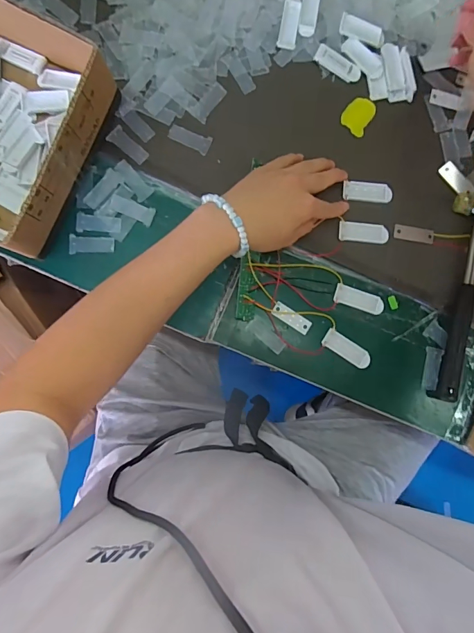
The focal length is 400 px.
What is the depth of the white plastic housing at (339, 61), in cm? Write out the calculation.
Edges: (316, 50), (360, 78)
Real span: about 6.2 cm
Span in pixels = sqrt((360 - 316)^2 + (78 - 50)^2) = 52 px
Depth = focal length * real span / span in pixels = 400 * 6.2 / 52 = 47.7 cm
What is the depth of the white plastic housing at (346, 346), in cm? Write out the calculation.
Edges: (325, 334), (370, 363)
Real span: about 6.0 cm
Span in pixels = sqrt((370 - 325)^2 + (363 - 334)^2) = 54 px
Depth = focal length * real span / span in pixels = 400 * 6.0 / 54 = 44.4 cm
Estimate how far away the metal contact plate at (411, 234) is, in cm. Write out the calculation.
Edges: (393, 231), (434, 237)
Real span: about 4.8 cm
Span in pixels = sqrt((434 - 393)^2 + (237 - 231)^2) = 41 px
Depth = focal length * real span / span in pixels = 400 * 4.8 / 41 = 46.8 cm
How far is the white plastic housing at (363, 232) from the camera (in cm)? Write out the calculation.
Edges: (338, 230), (389, 235)
Real span: about 5.9 cm
Span in pixels = sqrt((389 - 338)^2 + (235 - 230)^2) = 51 px
Depth = focal length * real span / span in pixels = 400 * 5.9 / 51 = 46.3 cm
